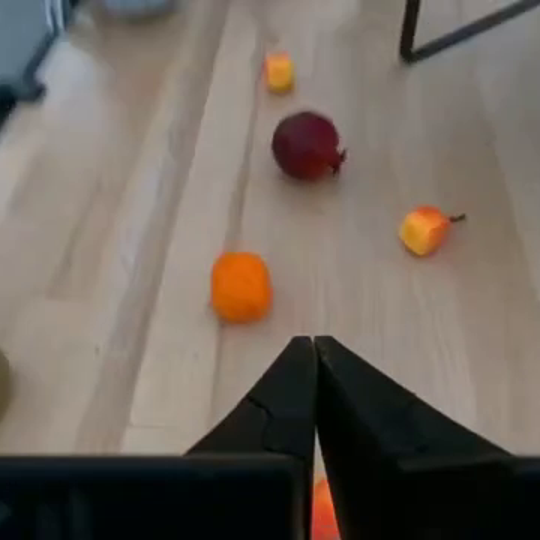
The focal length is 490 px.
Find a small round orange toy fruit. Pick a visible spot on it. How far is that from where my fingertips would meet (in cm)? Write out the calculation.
Where the fingertips would meet: at (309, 356), depth ≈ 10.9 cm
Small round orange toy fruit: at (239, 272), depth ≈ 28.3 cm
Forward = object depth - fingertip depth = 28.3 - 10.9 = 17.4 cm
Right of the fingertips ≈ -2.4 cm
Down from the fingertips ≈ -1.9 cm
Total distance = sqrt(forward^2 + right^2 + down^2) = sqrt(17.4^2 + (-2.4)^2 + (-1.9)^2) = 17.7 cm
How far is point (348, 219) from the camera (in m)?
0.338
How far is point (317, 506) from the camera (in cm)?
21.9
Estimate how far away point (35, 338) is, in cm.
30.6
